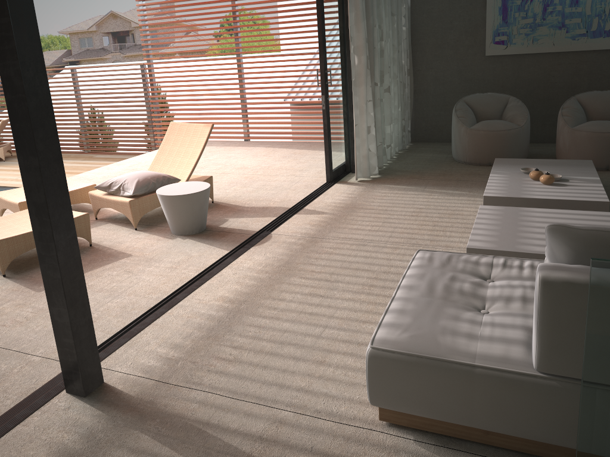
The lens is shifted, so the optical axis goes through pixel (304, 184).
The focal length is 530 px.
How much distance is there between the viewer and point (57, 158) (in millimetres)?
2257

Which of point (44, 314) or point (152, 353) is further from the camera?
point (44, 314)

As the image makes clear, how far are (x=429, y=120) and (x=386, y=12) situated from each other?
2.00 m

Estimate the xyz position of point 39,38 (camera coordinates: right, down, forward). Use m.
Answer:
(-1.09, -0.60, 2.15)

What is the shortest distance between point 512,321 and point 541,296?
43 cm

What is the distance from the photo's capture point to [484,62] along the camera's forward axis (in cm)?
736

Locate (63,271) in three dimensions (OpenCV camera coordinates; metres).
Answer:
(-1.06, 0.38, 2.31)

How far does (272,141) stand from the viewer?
9.01 meters

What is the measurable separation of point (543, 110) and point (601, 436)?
6.60m

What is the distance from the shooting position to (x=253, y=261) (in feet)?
12.8

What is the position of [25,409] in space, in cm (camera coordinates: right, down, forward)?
(-127, 103, 239)

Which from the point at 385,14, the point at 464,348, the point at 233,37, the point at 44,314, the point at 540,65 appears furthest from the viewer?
the point at 233,37

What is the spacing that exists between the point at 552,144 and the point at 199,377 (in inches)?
247

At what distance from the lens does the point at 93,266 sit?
13.3 feet

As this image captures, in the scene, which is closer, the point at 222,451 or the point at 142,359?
the point at 222,451

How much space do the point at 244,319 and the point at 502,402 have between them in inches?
63.0

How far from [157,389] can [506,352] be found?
1.57m

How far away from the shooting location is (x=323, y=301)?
3.22 m

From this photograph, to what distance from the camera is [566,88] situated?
7046 mm

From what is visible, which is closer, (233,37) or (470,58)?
(470,58)

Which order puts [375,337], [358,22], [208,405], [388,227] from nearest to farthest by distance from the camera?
[375,337] → [208,405] → [388,227] → [358,22]

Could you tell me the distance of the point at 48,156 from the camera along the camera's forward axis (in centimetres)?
221

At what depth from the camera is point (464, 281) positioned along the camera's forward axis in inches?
96.8
